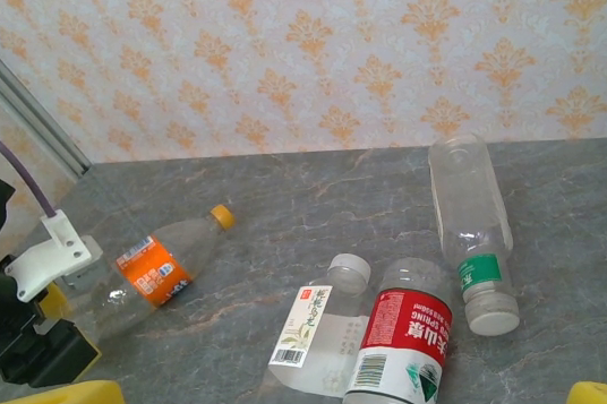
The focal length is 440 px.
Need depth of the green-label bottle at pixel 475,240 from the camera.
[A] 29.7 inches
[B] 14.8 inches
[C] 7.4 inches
B
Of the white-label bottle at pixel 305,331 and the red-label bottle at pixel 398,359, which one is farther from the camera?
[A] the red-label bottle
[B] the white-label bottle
B
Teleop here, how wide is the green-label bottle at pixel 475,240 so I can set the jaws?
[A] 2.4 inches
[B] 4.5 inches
A
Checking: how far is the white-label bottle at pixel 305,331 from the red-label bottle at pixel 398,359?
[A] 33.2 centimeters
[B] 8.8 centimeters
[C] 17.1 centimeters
B
